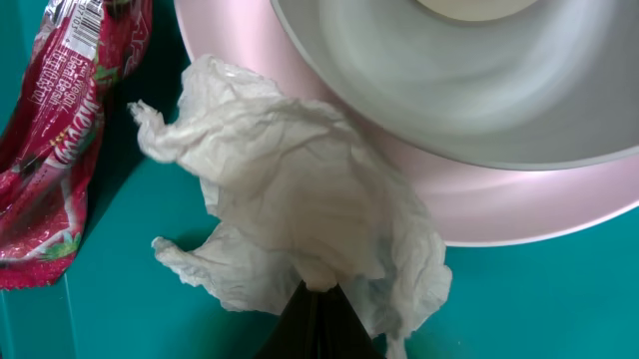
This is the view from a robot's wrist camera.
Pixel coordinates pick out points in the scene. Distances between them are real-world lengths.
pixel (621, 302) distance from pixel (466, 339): 2in
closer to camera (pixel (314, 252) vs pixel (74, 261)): pixel (314, 252)
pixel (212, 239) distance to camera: 4in
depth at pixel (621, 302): 4in
